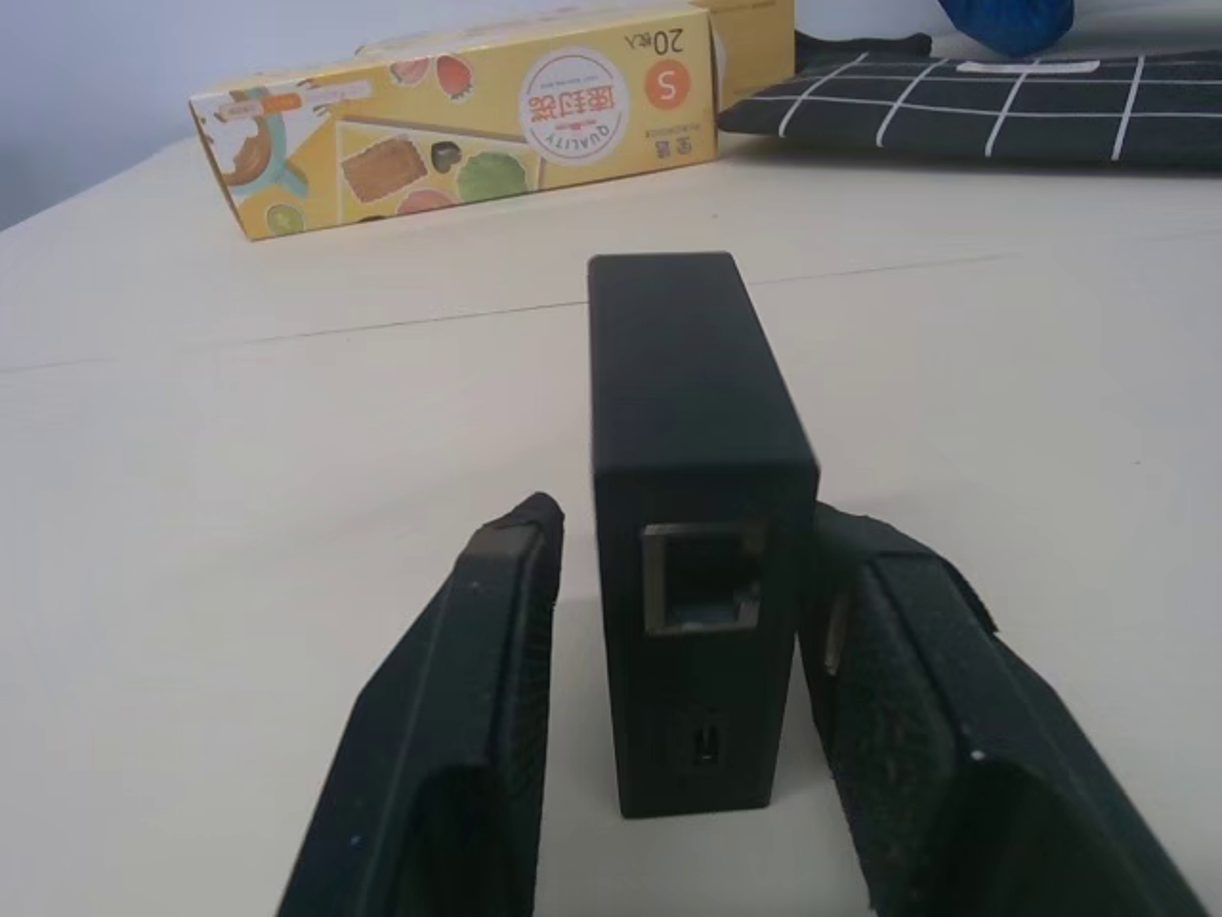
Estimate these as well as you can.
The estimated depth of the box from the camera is 73 mm.
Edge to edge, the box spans 21 mm.
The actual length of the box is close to 77 mm.
